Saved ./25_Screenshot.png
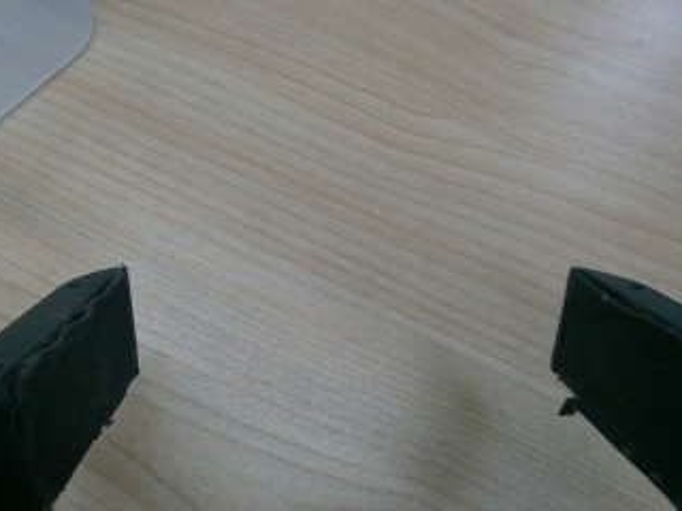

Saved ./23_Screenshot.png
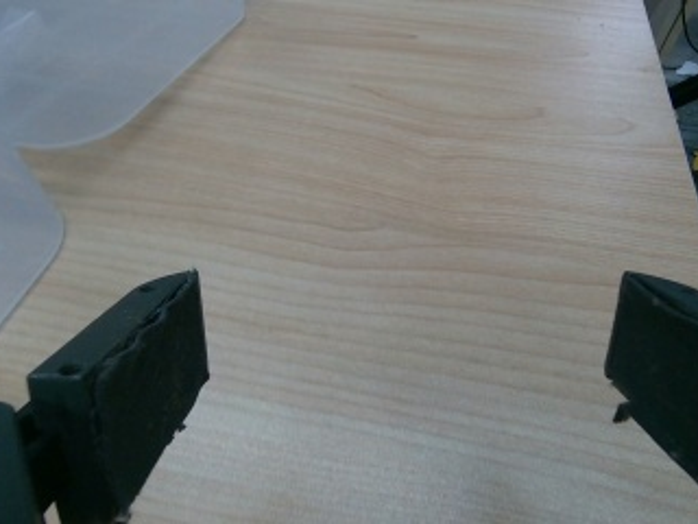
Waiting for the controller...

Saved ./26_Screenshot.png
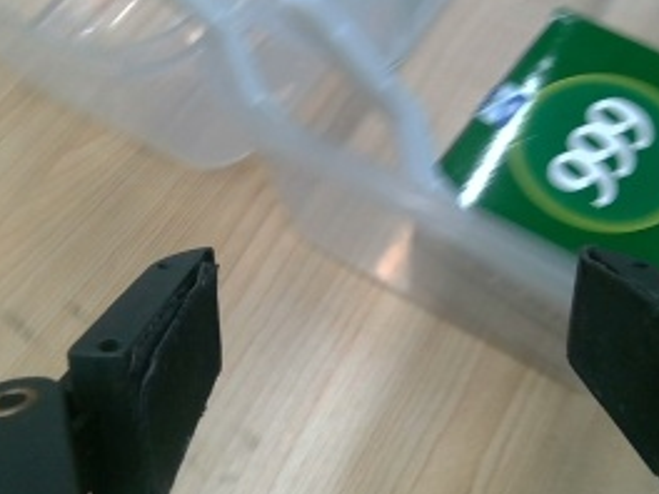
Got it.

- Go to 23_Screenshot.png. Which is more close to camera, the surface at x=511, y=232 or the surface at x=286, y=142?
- The surface at x=511, y=232.
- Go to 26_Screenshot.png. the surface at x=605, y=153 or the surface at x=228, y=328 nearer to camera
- The surface at x=605, y=153.
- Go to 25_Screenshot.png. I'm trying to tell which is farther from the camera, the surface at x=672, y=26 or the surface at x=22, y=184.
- The surface at x=672, y=26.
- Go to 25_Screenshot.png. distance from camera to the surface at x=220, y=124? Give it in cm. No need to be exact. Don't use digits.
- Fourteen centimetres.
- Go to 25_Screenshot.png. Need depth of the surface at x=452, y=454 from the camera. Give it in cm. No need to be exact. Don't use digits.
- Eleven centimetres.
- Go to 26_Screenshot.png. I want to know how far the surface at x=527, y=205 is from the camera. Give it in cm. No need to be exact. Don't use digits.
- Sixteen centimetres.
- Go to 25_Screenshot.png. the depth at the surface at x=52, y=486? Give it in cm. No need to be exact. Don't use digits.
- Six centimetres.
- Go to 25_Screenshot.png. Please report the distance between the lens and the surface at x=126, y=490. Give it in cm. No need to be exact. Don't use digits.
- Nine centimetres.
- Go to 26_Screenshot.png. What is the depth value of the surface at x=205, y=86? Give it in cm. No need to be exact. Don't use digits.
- Twenty-nine centimetres.
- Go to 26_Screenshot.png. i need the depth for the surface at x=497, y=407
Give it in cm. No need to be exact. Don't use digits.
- Twenty-one centimetres.
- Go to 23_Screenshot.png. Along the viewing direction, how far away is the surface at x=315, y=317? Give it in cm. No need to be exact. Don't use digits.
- Sixteen centimetres.
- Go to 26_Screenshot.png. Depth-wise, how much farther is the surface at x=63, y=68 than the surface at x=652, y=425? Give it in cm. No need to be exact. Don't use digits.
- Twenty-three centimetres.
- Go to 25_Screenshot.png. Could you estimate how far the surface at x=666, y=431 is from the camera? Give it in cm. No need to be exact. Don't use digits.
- Seven centimetres.
